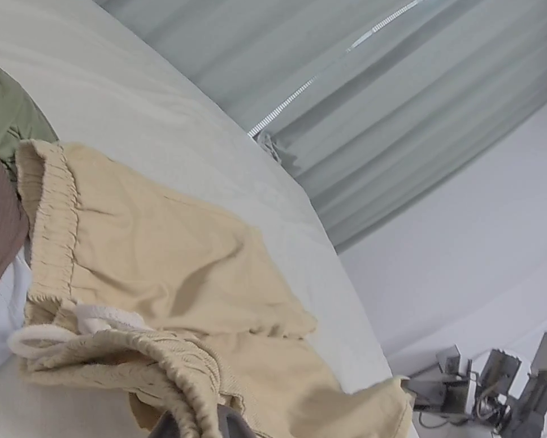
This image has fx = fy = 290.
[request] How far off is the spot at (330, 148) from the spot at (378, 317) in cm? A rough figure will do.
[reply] Around 131 centimeters.
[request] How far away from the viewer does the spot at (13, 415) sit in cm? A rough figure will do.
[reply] 9 centimeters, roughly.
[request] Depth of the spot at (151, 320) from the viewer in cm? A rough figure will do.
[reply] 20 centimeters.
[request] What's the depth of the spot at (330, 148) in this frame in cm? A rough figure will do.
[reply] Estimated at 171 centimeters.
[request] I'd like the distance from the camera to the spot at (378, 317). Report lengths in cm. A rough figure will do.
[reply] Approximately 218 centimeters.
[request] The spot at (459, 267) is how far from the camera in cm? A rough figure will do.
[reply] About 205 centimeters from the camera.
